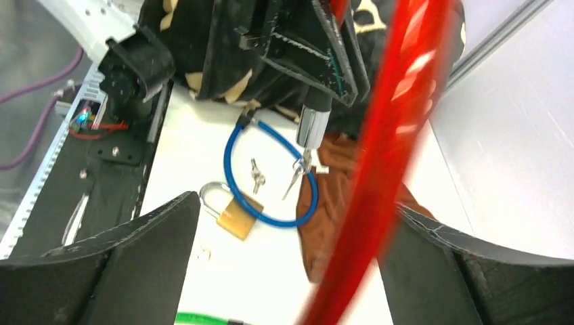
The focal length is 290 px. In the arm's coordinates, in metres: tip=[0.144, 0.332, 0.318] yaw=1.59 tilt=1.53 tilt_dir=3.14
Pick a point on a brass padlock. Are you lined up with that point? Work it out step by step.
Brass padlock: at (235, 220)
Spot straight below the gripper: (189, 305)
Error right in the picture ≈ 0.044 m
Error up in the picture ≈ 0.121 m
Picture right, in the arm's axes = (cos(yaw), sin(yaw)) = (cos(1.59), sin(1.59)) = (-0.019, 1.000)
Picture up, in the arm's axes = (-sin(yaw), cos(yaw)) = (-1.000, -0.019)
Move = error right * picture right + error up * picture up = 0.044 * (-0.019, 1.000) + 0.121 * (-1.000, -0.019) = (-0.122, 0.042) m
New position = tip + move = (0.144, 0.332) + (-0.122, 0.042) = (0.022, 0.374) m
Distance to move = sqrt((-0.122)^2 + 0.042^2) = 0.129 m
Lined up (within 0.02 m)? 0.129 >= 0.02, so no
